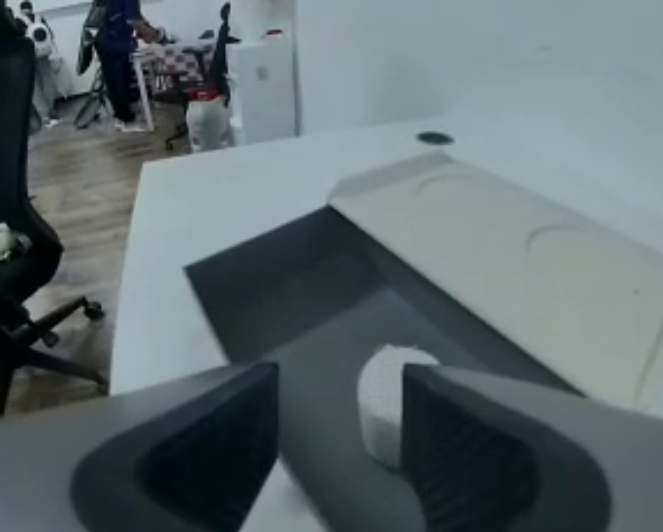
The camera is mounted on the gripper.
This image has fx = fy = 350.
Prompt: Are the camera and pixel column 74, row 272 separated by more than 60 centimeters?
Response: Yes.

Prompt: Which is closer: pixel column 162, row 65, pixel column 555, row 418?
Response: pixel column 555, row 418

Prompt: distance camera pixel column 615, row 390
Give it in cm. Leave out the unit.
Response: 12.6

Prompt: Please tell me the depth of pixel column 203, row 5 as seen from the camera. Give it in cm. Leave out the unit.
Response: 347.7

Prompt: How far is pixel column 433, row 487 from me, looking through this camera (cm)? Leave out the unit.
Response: 9.9

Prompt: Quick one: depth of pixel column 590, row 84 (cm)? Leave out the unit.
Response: 35.5

